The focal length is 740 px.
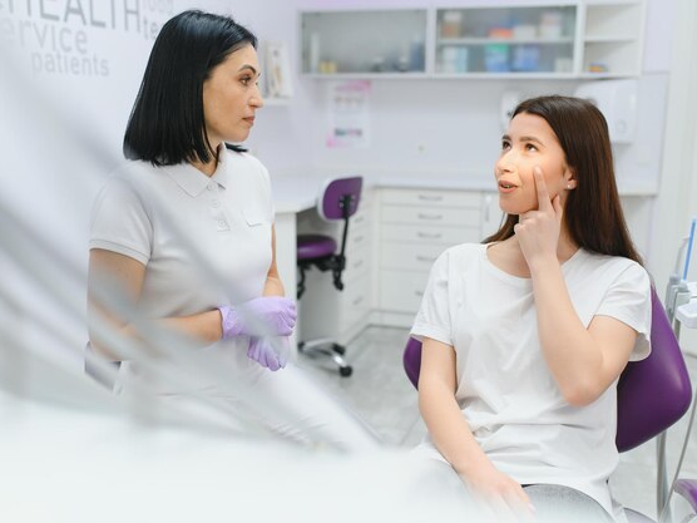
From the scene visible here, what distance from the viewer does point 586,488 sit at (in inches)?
44.7

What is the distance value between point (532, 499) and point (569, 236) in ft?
1.65

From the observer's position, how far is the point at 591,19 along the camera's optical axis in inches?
167

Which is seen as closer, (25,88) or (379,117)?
(25,88)

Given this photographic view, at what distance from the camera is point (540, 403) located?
122 centimetres

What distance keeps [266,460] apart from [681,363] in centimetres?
117

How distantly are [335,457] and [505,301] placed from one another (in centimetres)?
100

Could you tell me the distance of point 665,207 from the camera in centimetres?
402

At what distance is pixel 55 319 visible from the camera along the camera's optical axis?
261mm

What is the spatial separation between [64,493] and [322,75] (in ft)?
14.4

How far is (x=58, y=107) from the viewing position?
235 mm

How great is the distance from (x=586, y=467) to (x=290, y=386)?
0.98 metres

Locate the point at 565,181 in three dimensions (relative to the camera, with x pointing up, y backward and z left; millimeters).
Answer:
(141, -1302, -381)

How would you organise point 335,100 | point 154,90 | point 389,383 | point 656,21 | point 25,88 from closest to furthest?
point 25,88 < point 154,90 < point 389,383 < point 656,21 < point 335,100

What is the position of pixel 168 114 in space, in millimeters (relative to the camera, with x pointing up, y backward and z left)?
(276, -1397, 338)

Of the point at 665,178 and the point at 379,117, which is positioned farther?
the point at 379,117

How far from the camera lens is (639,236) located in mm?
4180

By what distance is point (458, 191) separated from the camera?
4.07m

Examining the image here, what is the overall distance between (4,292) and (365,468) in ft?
0.59

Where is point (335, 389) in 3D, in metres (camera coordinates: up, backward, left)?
(-0.07, -0.39, 0.01)

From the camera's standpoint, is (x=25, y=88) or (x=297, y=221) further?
(x=297, y=221)

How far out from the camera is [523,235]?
48.1 inches

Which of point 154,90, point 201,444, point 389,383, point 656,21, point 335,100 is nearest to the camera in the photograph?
point 201,444
